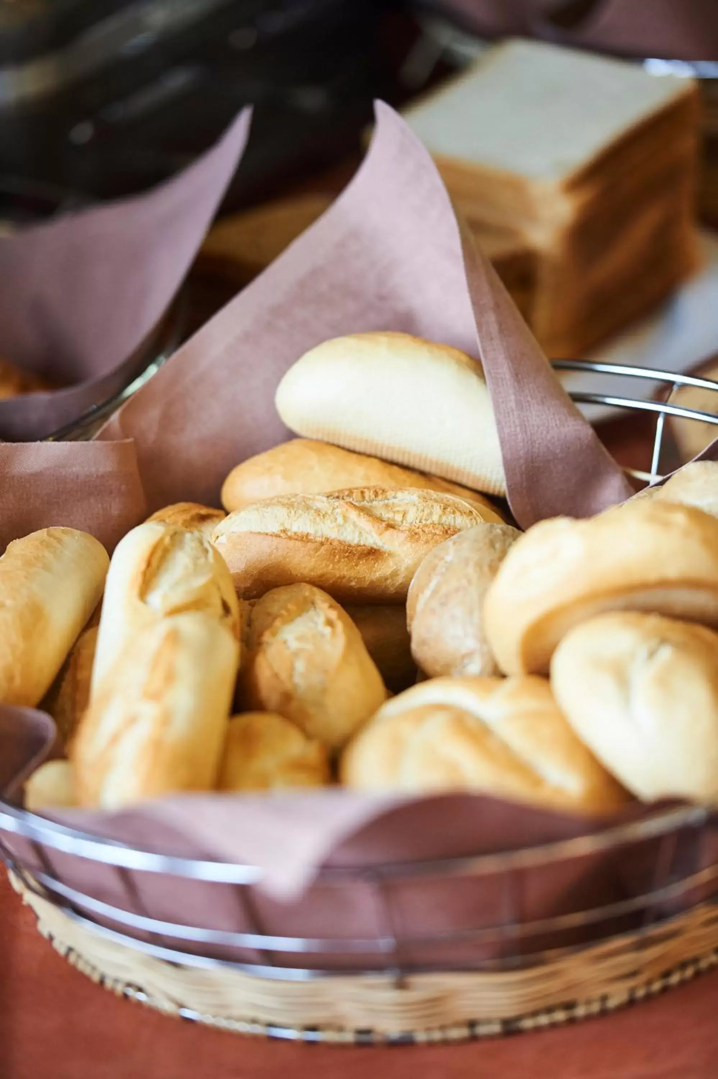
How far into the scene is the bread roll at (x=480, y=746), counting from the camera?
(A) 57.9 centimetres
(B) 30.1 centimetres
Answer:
A
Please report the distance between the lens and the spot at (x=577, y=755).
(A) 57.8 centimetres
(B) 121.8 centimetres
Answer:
A
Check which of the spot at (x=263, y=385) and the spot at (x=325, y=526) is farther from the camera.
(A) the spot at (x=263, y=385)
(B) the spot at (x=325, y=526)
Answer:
A
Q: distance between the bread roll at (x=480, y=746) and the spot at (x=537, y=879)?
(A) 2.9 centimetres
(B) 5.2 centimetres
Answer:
B
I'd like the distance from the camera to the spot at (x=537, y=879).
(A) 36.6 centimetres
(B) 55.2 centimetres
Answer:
B
